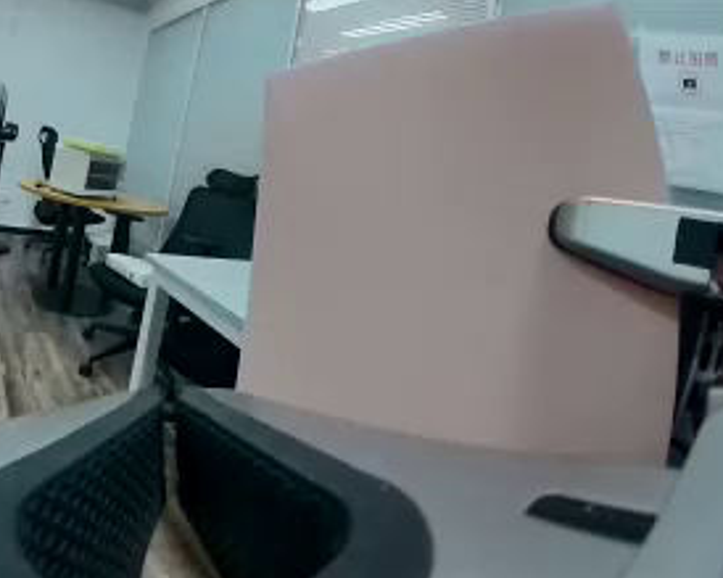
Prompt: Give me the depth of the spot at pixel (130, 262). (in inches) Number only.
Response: 59.8

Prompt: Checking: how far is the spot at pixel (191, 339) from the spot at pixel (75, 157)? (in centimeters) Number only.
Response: 117.0

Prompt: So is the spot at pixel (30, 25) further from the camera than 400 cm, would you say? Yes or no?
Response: No

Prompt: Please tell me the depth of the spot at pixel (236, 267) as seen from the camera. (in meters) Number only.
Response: 1.132

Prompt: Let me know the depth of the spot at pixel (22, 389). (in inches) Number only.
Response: 46.4

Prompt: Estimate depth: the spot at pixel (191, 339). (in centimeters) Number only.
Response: 119.3

